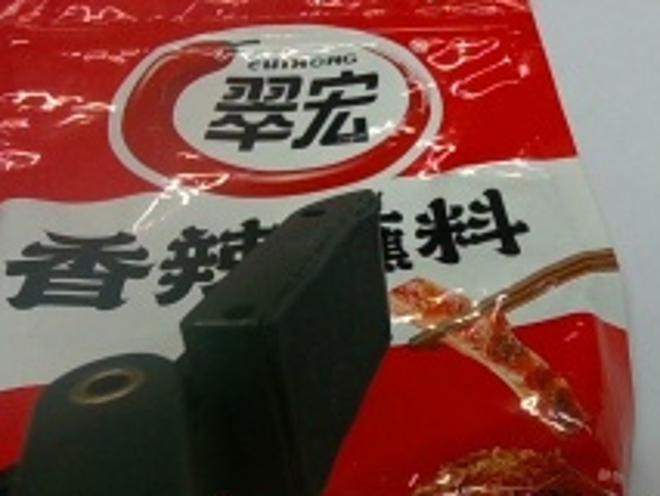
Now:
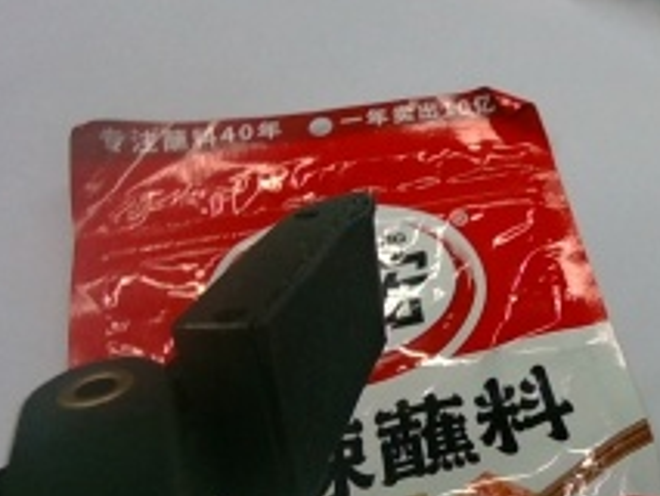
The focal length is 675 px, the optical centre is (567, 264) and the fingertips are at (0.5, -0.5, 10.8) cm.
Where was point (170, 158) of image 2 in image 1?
out of view
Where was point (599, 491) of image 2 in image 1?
[550, 303]
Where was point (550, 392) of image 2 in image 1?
[503, 213]
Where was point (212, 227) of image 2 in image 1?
[144, 29]
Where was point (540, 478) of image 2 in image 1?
[481, 288]
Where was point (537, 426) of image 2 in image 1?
[485, 242]
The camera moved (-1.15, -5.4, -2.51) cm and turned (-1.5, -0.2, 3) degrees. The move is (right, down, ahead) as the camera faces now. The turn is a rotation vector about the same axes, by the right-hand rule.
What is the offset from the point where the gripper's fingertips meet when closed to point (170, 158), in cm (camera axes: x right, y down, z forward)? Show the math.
Match in image 1: out of view, so can't triangulate
Estimated depth ~ 22.1 cm
Right of the camera = (x - centre x) * depth / focal length = (170 - 567) * 22.1 / 675 = -13.0 cm
Down from the camera = (y - centre y) * depth / focal length = (158 - 264) * 22.1 / 675 = -3.5 cm
From the fingertips = (right, down, depth) - fingertips = (-13.0, -3.5, 22.1) - (0.5, -0.5, 10.8) = (-13.5, -3.0, 11.3) cm
Between the fingers? no
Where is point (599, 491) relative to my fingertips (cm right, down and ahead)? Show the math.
Match in image 1: (550, 303)
Lens distortion: small
Without the rotation = (550, 303) rotated by (1.5, 0.2, -3) degrees = (554, 286)
Parallax in y = 286 - 491 = -205 px
Pixels from centre = 286 - 264 = 22 px
Depth = (focal length * move down - pixels from centre * move ahead) / parallax = (675 * (-5.4) - 22 * (-2.51)) / (-205) = (-3645 - (-55.22)) / (-205) = -3589.78 / (-205) = 17.5 cm
Right of the camera = (x - centre x) * depth / focal length = (599 - 567) * 17.5 / 675 = 0.8 cm
Down from the camera = (y - centre y) * depth / focal length = (491 - 264) * 17.5 / 675 = 5.9 cm
From the fingertips = (right, down, depth) - fingertips = (0.8, 5.9, 17.5) - (0.5, -0.5, 10.8) = (0.3, 6.4, 6.7) cm
Between the fingers? no
